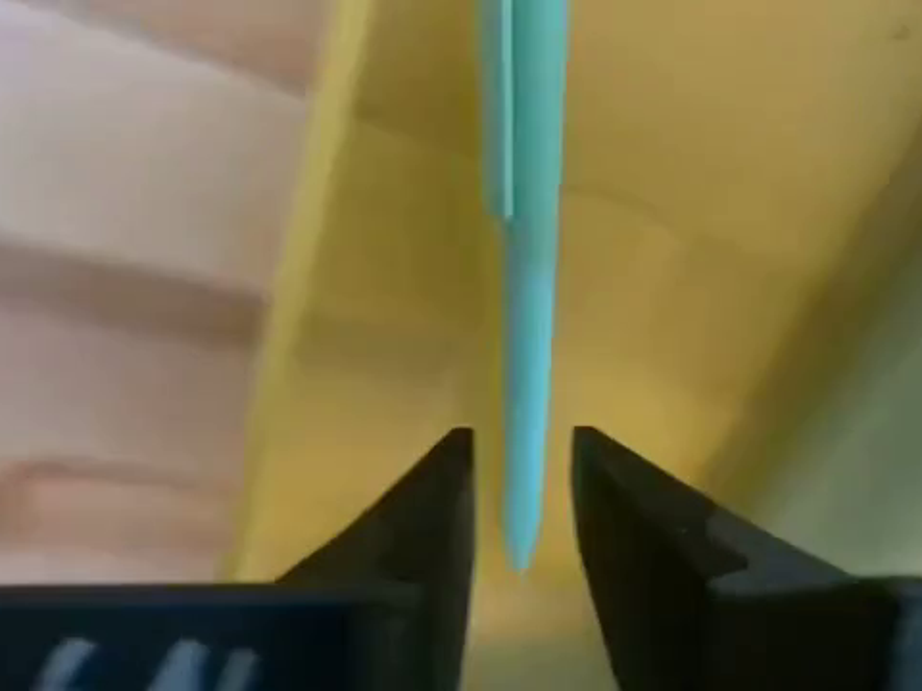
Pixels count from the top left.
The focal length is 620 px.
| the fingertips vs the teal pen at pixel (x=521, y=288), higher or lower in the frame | lower |
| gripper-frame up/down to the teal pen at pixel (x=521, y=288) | up 24 mm |
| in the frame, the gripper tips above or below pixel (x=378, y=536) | above |
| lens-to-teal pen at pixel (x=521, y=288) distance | 121 mm |
